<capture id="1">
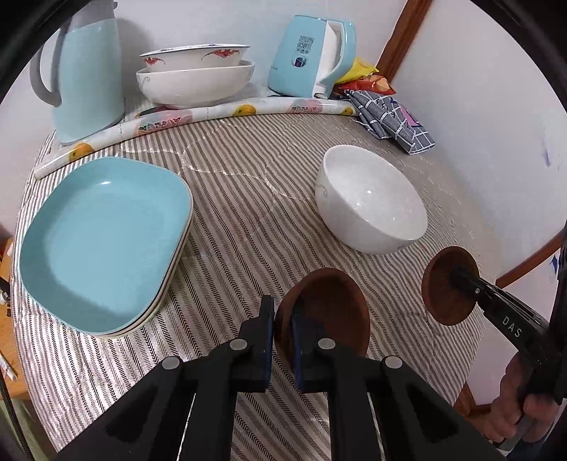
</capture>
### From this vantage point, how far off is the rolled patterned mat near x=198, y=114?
246 millimeters

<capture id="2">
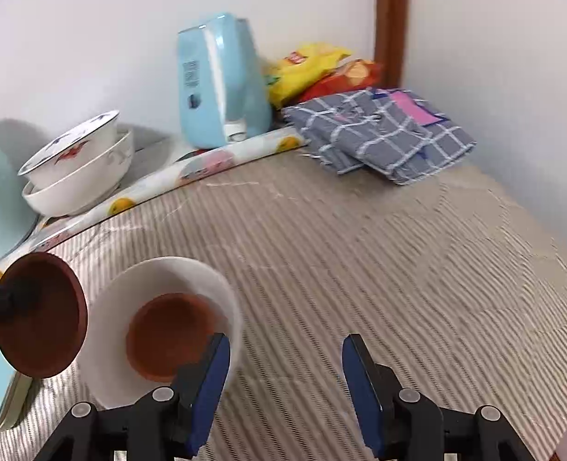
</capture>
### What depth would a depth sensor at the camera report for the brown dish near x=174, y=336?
189 millimeters

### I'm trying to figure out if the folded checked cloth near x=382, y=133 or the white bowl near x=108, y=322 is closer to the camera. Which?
The white bowl

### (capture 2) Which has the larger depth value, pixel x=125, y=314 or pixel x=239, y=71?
Pixel x=239, y=71

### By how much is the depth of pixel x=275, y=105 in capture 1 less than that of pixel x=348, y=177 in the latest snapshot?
64 millimeters

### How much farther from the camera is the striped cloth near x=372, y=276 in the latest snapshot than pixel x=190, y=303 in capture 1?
109 millimeters

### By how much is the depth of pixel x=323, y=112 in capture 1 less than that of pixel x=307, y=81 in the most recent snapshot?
87 millimeters

